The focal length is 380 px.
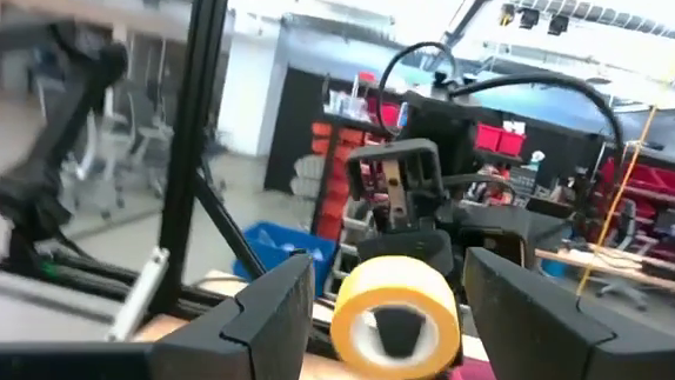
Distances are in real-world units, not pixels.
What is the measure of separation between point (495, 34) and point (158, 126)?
4012mm

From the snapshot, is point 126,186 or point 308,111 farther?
point 308,111

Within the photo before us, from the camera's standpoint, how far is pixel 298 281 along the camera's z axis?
8.3 centimetres

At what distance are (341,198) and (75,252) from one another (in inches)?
76.42

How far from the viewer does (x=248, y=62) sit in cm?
503.3

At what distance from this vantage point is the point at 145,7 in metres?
4.405

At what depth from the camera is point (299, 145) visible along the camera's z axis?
4432 mm

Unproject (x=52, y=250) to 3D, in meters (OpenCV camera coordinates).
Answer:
(-0.476, 0.101, 0.647)

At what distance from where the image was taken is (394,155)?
23.4 cm

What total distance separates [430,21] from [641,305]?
12.771 feet

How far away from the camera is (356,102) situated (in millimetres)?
2777

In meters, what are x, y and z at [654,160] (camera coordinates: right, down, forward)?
(3.920, -0.364, 4.512)

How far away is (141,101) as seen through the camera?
4.026 m

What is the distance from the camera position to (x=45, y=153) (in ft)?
2.048

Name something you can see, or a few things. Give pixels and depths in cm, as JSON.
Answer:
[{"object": "yellow roll", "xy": [396, 314], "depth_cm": 19.4}]

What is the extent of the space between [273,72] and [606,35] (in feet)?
13.004

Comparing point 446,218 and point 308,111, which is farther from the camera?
point 308,111

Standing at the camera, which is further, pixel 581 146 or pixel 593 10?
pixel 581 146
